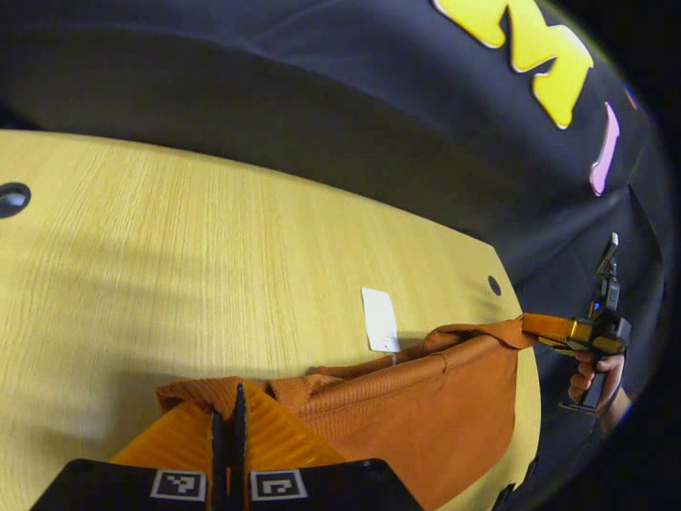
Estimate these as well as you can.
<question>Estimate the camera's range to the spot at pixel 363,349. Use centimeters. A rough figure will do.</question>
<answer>30 centimeters</answer>
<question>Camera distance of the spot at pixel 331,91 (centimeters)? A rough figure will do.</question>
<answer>31 centimeters</answer>
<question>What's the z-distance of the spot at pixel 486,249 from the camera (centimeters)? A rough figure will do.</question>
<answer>72 centimeters</answer>
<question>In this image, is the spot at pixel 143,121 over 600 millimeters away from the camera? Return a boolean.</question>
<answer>False</answer>
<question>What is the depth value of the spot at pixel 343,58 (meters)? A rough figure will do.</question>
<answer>0.27 meters</answer>
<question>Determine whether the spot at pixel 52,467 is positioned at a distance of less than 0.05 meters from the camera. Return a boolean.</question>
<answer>False</answer>
